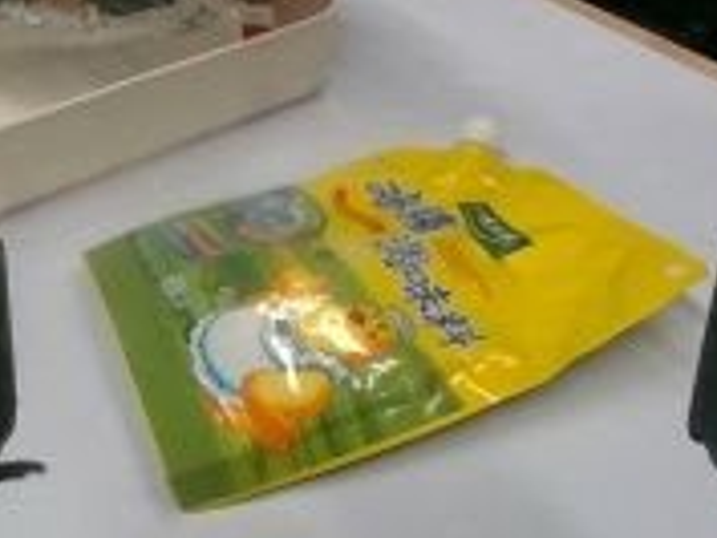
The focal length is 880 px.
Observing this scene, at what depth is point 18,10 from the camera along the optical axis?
383 millimetres

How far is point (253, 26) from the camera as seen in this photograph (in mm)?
410

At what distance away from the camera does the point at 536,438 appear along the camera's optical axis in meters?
0.305

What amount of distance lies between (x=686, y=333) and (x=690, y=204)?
0.265 ft

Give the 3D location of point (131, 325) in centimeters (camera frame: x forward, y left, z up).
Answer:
(31.4, 8.3, -2.1)

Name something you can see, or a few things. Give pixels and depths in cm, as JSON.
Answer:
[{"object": "tray", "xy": [78, 143], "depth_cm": 38.1}, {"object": "pouch", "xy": [382, 317], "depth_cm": 31.5}]

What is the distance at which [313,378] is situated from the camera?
0.964ft

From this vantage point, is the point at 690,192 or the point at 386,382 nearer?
the point at 386,382

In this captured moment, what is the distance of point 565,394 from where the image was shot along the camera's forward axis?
1.049 feet

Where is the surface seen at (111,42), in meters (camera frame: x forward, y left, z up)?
(0.396, 0.115, 0.105)

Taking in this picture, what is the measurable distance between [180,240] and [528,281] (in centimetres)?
13.5

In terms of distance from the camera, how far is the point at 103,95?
1.217 feet

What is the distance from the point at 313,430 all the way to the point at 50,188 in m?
0.186

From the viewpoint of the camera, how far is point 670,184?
0.411 m

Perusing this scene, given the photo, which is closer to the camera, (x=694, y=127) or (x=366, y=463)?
(x=366, y=463)

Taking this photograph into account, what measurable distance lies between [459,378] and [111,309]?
0.423ft

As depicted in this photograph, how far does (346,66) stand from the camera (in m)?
0.484

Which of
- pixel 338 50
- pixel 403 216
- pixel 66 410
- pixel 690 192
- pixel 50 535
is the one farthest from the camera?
pixel 338 50
